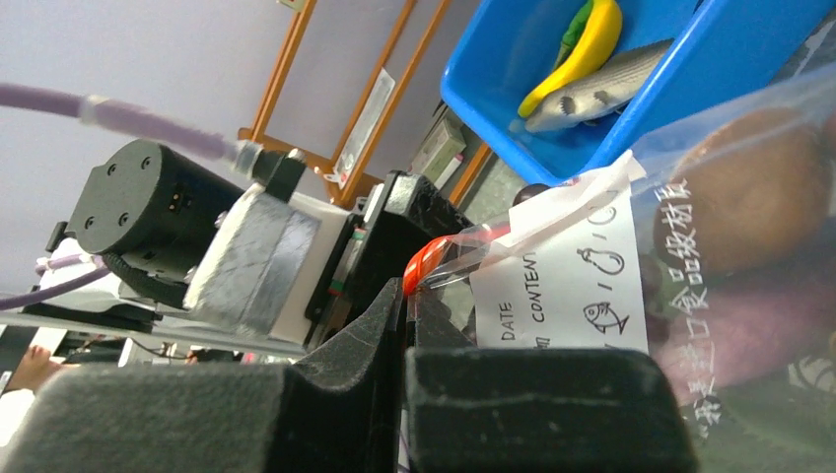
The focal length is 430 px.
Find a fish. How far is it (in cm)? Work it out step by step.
Position in the image: (601, 315)
Edges: (589, 306), (622, 330)
Apparent size = sqrt((622 - 589)^2 + (330 - 306)^2) = 41 px
Real size ≈ 1.3 cm
Depth = focal length * real size / apparent size = 430 * 1.3 / 41 = 13.6 cm
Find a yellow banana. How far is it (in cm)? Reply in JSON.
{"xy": [593, 49], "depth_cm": 45.5}
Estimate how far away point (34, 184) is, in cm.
64.3
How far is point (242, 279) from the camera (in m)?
0.128
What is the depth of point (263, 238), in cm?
13.1
